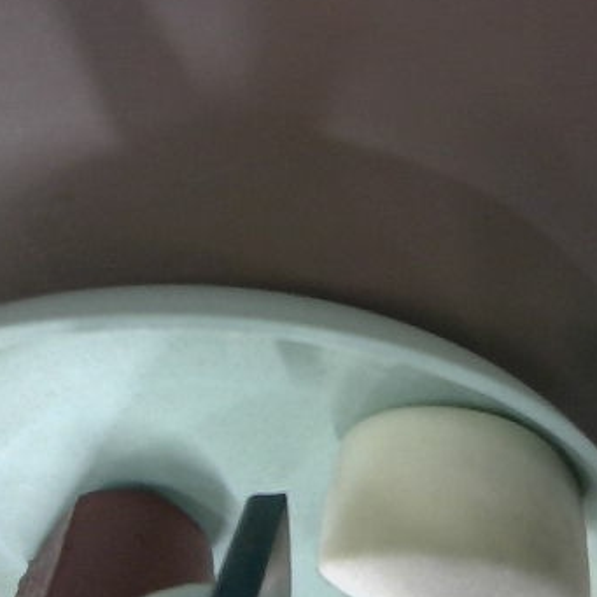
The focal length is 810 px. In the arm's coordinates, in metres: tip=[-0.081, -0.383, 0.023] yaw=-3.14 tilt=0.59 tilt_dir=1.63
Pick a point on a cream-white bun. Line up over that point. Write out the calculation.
Cream-white bun: at (454, 520)
Spot straight below the gripper: (450, 533)
Offset right in the picture ~ -0.001 m
Offset up in the picture ~ 0.012 m
Picture right, in the arm's axes = (cos(yaw), sin(yaw)) = (cos(-3.14), sin(-3.14)) = (-1.000, -0.002)
Picture up, in the arm's axes = (-sin(yaw), cos(yaw)) = (0.002, -1.000)
Move = offset right * picture right + offset up * picture up = -0.001 * (-1.000, -0.002) + 0.012 * (0.002, -1.000) = (0.001, -0.012) m
Goal = tip + move = (-0.081, -0.383) + (0.001, -0.012) = (-0.080, -0.395) m
Distance to move = sqrt(0.001**2 + (-0.012)**2) = 0.012 m
Lined up before moving (within 0.02 m)? 0.012 < 0.02, so yes
